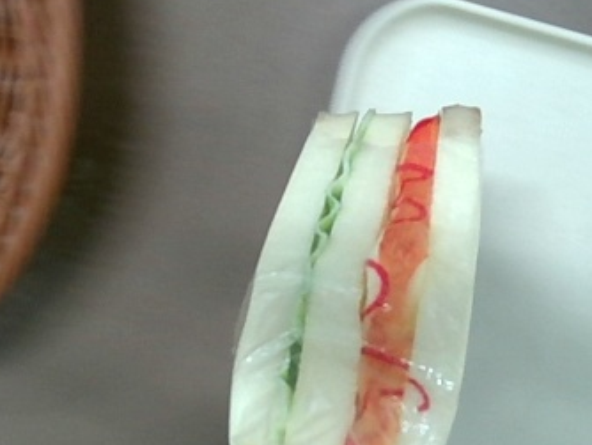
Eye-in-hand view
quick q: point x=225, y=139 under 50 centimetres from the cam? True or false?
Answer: True
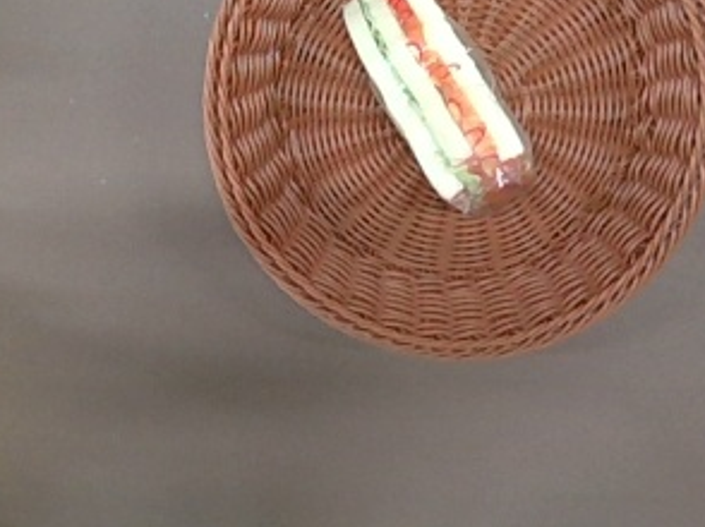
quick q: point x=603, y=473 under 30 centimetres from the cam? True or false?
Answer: False
